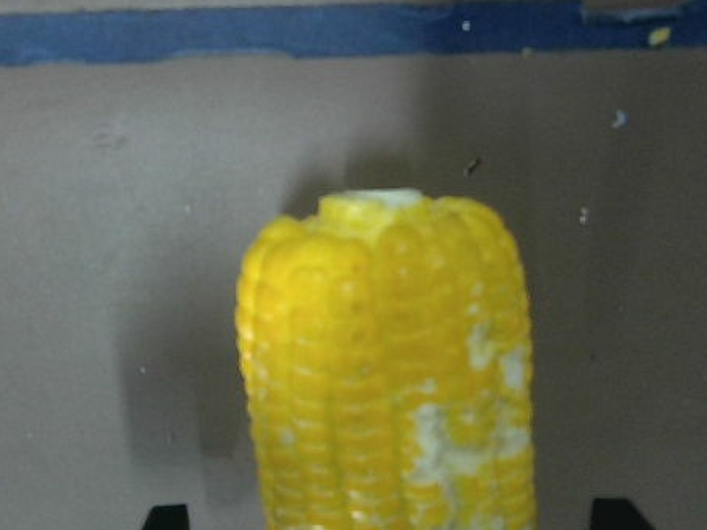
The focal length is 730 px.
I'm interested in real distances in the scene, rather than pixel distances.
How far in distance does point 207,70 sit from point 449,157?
52 mm

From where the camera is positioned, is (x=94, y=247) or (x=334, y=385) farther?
(x=94, y=247)

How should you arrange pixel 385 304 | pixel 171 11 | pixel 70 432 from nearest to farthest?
pixel 385 304 < pixel 171 11 < pixel 70 432

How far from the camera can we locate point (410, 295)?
11.4cm

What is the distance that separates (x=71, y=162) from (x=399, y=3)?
73mm

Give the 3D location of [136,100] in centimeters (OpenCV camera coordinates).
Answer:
(-4.3, -3.3, 14.6)

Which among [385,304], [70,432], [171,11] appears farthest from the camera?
[70,432]

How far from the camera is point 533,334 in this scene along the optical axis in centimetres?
16.1

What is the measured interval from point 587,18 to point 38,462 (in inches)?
5.95

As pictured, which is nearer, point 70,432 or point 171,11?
point 171,11

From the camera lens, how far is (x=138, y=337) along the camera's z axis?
0.519 feet

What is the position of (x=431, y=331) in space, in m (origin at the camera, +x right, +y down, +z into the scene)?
(0.012, 0.010, 0.114)

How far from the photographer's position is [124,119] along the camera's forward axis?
5.77 inches

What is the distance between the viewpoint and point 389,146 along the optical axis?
5.90 inches

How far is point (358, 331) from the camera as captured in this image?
0.113 meters

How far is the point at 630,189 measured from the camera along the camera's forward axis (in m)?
0.154

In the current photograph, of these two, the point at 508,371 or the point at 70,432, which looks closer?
the point at 508,371

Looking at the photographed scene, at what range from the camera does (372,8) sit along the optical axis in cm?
14.3

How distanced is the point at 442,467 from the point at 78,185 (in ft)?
0.301

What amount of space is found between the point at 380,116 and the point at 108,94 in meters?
0.055

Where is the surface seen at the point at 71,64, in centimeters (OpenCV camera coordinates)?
(-5.6, -4.0, 14.3)

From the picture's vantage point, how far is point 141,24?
14.2 cm

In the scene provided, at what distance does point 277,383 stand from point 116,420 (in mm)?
61
